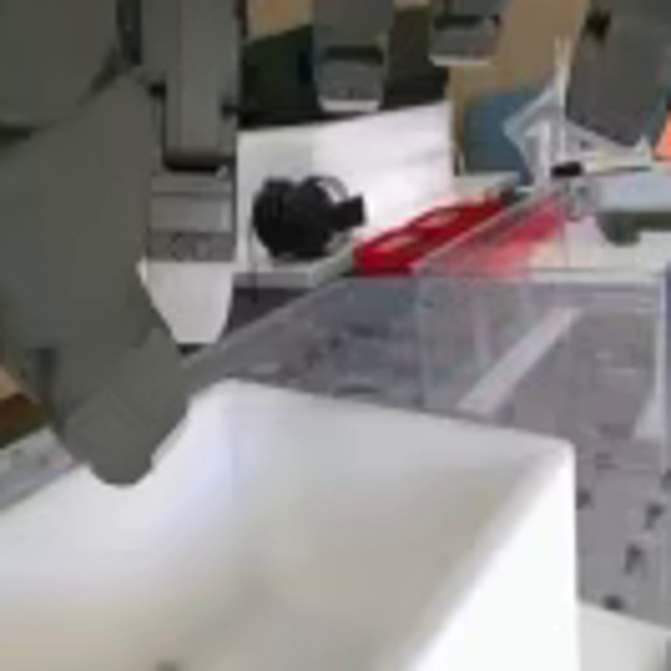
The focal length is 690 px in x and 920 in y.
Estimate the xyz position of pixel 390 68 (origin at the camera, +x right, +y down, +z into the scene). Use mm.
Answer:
(104, -380, 1293)

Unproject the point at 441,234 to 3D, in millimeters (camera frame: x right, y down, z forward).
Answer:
(145, -105, 956)

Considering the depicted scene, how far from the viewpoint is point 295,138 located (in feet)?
3.870

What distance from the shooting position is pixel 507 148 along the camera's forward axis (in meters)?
2.727

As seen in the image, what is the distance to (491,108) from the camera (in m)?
2.784

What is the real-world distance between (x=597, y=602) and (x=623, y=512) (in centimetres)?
4.6

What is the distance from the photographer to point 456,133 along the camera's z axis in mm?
3086

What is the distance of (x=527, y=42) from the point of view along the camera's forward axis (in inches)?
114.11

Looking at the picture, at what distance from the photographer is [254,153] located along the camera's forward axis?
1.207m

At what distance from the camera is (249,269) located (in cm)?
107.7

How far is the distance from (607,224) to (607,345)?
0.611ft

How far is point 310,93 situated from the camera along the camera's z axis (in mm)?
1268

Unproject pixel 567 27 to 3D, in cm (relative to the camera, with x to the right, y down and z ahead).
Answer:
(94.1, -94.2, 279.0)

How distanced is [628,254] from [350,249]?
26.92 inches

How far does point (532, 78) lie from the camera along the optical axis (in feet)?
9.565
